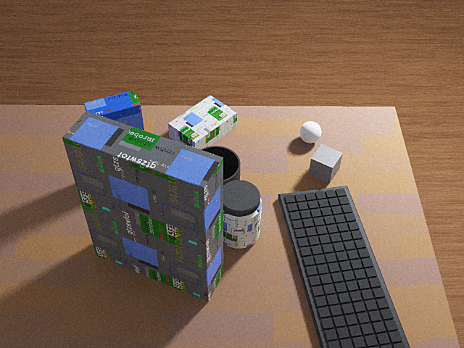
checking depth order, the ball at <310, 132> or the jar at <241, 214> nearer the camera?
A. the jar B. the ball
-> A
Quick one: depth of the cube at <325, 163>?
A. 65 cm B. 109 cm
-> B
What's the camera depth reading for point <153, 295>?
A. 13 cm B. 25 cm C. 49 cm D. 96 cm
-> D
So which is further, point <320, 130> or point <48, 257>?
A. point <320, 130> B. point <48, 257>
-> A
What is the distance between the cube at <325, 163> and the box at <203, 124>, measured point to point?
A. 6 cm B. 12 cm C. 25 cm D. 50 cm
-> C
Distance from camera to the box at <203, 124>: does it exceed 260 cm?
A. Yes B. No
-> B
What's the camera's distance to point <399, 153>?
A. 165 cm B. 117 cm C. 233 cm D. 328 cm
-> B
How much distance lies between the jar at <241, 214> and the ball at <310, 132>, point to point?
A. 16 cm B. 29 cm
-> B
